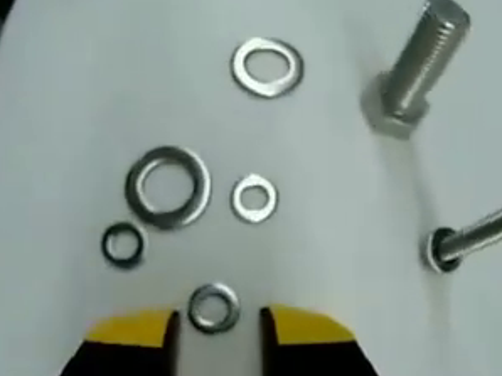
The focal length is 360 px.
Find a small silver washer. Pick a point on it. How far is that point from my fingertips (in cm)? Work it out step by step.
Where the fingertips would meet: at (216, 315), depth ≈ 12.5 cm
Small silver washer: at (211, 307), depth ≈ 12.5 cm
Forward = object depth - fingertip depth = 12.5 - 12.5 = 0.0 cm
Right of the fingertips ≈ -0.2 cm
Down from the fingertips ≈ -0.4 cm
Total distance = √(forward² + right² + down²) = √(0.0² + (-0.2)² + (-0.4)²) = 0.4 cm
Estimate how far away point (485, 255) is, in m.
0.12
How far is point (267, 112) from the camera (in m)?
0.16
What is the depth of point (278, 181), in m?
0.14
